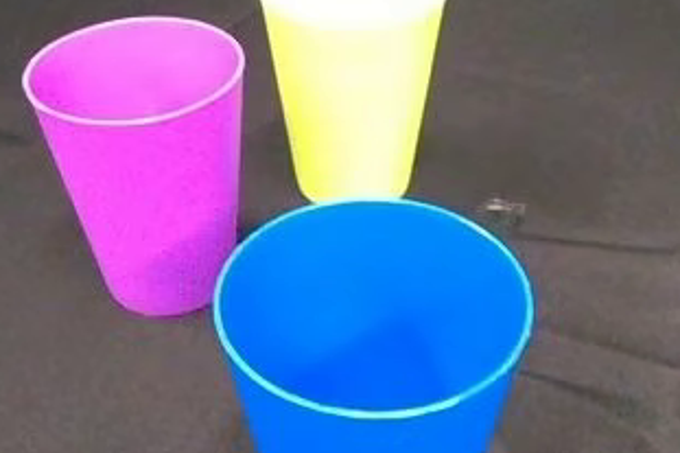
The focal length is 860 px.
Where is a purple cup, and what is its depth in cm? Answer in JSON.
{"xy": [141, 173], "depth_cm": 23.7}
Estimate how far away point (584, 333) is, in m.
0.28
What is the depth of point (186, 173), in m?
0.24
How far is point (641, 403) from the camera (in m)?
0.25
